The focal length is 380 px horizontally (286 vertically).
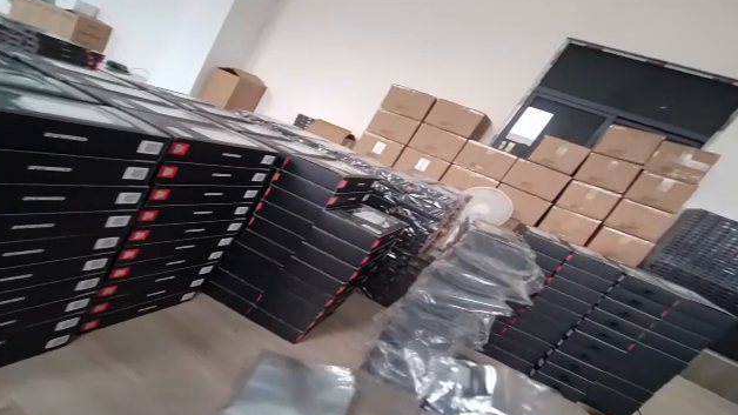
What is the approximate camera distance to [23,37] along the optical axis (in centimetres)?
130.8

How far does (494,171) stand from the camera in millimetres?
2336

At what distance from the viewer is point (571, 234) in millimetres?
2179

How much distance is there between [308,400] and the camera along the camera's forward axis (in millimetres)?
480

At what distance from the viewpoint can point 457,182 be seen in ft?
7.894

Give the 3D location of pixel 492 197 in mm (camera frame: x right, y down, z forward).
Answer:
(718, -77, 2123)

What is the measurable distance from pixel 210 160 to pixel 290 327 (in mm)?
358

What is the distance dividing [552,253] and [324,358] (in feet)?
1.541

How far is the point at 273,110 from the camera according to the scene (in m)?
3.520

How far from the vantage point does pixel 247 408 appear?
44.1cm

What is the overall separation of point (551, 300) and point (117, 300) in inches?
27.48

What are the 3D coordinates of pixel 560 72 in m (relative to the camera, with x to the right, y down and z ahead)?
(1.305, -1.218, 2.454)

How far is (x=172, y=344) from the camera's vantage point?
0.511 metres

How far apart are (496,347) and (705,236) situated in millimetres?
2212

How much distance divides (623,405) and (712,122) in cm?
253.3

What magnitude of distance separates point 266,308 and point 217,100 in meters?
3.347

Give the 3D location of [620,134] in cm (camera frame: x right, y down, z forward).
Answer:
(139.0, -53.3, 198.2)

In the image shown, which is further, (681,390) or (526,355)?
(681,390)

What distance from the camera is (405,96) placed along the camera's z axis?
2417 millimetres
